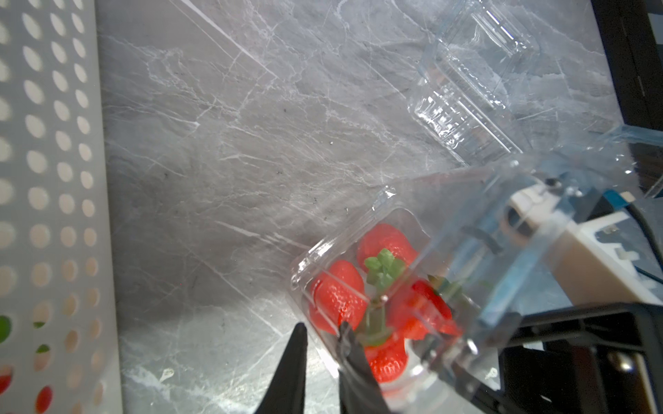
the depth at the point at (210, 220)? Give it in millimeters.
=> 159
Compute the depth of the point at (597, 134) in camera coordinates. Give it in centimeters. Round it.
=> 27
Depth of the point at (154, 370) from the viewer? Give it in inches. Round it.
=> 6
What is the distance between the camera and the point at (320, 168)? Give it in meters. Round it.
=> 0.18
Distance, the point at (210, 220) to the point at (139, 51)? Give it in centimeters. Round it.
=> 12
